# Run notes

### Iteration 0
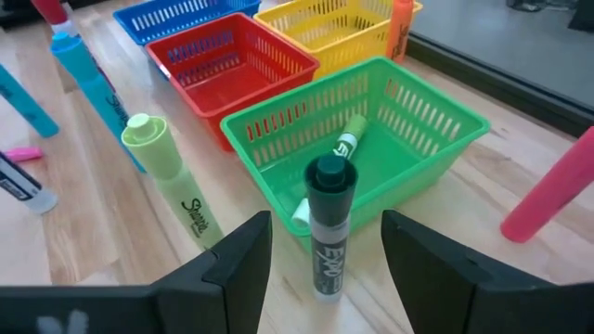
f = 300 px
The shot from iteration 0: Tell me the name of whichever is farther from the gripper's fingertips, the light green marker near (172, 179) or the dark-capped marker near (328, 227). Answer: light green marker

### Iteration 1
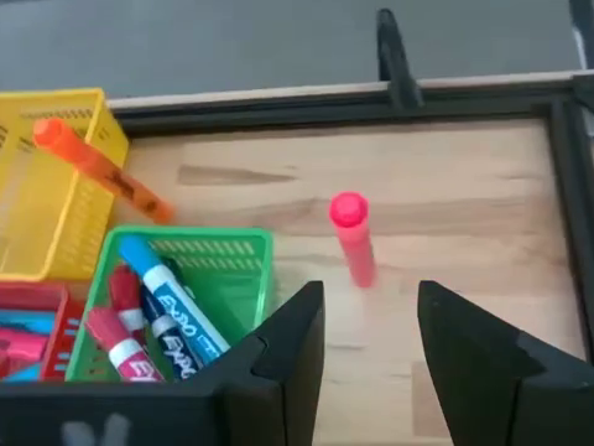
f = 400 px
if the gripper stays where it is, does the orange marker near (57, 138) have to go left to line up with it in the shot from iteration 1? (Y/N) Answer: N
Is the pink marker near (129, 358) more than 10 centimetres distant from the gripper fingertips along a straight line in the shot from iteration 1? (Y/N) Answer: Y
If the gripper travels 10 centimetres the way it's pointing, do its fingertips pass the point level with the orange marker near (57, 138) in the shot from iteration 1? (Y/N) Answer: N
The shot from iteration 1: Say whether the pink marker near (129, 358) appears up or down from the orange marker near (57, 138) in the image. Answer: down
